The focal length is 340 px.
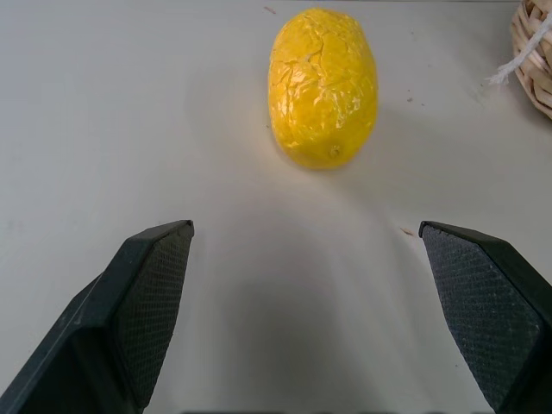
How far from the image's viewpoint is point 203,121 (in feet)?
0.516

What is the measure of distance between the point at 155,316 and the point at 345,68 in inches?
4.15

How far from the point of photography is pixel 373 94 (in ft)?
0.432

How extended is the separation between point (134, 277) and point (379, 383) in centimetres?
8.4

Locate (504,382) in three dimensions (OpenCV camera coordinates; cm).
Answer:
(4.4, 3.4, 6.5)

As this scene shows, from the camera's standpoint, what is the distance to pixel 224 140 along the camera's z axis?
15.3cm

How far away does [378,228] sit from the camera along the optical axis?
138 mm

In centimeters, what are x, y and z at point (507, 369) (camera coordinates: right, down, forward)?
(4.4, 3.1, 6.4)

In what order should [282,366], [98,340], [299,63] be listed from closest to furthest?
1. [98,340]
2. [282,366]
3. [299,63]

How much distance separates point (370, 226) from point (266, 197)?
0.044 m

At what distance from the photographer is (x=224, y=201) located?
13.5cm

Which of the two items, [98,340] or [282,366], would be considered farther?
[282,366]

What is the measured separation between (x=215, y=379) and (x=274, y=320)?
0.027 m

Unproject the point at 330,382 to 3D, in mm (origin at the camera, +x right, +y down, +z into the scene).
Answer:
(17, 54, 105)

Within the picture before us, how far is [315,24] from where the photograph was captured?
0.443ft

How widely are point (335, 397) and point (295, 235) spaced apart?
0.057 metres

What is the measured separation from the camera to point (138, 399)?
0.218 feet

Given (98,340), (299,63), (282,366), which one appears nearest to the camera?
(98,340)

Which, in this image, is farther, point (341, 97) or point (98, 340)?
point (341, 97)

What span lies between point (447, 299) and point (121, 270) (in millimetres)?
80

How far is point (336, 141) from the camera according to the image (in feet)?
0.431

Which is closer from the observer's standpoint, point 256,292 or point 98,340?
point 98,340

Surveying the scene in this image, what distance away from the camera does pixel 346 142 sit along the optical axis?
0.133 meters
